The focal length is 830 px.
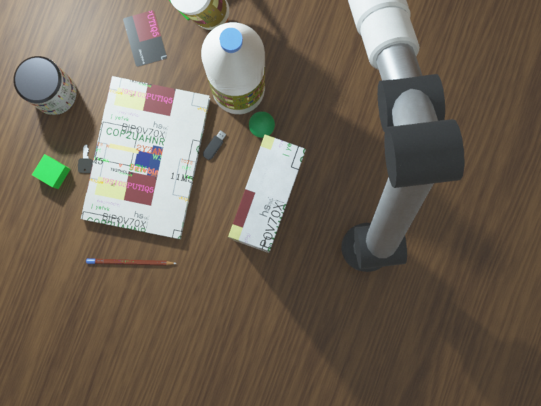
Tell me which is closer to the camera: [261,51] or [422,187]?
[422,187]

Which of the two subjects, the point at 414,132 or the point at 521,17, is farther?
the point at 521,17

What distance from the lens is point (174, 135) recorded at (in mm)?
1358

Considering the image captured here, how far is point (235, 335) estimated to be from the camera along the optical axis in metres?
1.358

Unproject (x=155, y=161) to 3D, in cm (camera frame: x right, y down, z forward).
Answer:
(-18.7, -6.8, 135.5)

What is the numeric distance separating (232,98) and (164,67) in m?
0.197

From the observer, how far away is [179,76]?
1387 millimetres

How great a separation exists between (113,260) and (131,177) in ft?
0.455

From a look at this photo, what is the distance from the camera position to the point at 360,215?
4.505ft

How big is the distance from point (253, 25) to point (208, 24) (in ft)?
0.481

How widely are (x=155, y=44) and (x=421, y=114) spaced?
0.664 metres

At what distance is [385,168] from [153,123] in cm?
39.0

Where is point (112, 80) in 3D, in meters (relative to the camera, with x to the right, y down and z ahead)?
(-0.260, -0.202, 1.364)

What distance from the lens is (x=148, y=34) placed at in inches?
54.75

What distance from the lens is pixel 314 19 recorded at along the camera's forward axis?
139.5 centimetres

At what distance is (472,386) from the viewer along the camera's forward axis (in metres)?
1.355

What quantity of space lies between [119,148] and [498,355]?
2.319ft

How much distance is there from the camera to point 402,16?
38.65 inches

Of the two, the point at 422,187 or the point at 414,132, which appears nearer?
the point at 414,132

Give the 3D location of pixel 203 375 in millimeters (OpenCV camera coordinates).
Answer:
(-109, 281, 1353)

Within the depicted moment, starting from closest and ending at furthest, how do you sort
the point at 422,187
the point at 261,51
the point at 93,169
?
the point at 422,187, the point at 261,51, the point at 93,169

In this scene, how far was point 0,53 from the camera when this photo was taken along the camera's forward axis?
1.388 meters

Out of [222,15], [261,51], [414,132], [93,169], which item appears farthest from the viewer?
[93,169]
